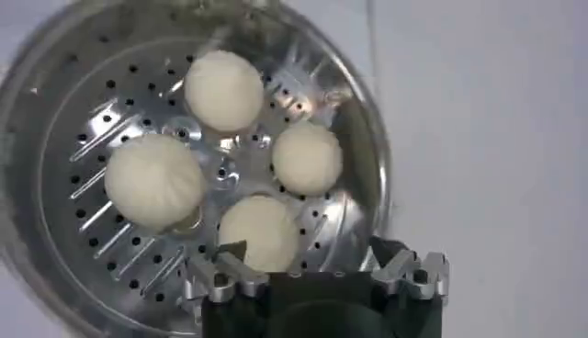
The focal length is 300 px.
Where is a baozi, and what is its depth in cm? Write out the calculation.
Position in the image: (223, 89)
Opposite edges: (187, 73), (261, 109)
Size in pixels = √((261 − 187)² + (109 − 73)²) = 82 px
Actual size ≈ 7.2 cm
Distance from the camera = focal length × actual size ÷ size in pixels = 300 × 7.2 ÷ 82 = 26.3 cm
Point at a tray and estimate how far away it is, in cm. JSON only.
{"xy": [92, 119], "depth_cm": 25.4}
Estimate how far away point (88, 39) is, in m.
0.23
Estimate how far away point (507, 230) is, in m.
0.42
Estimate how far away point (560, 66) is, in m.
0.50
